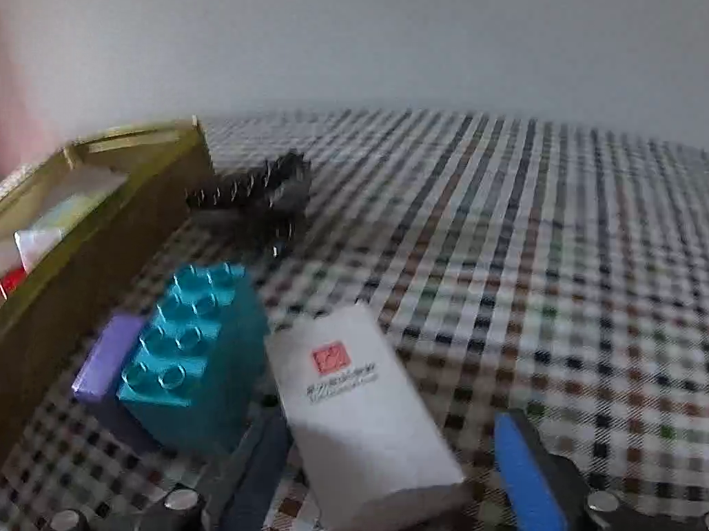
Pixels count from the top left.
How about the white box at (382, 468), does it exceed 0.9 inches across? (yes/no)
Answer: yes
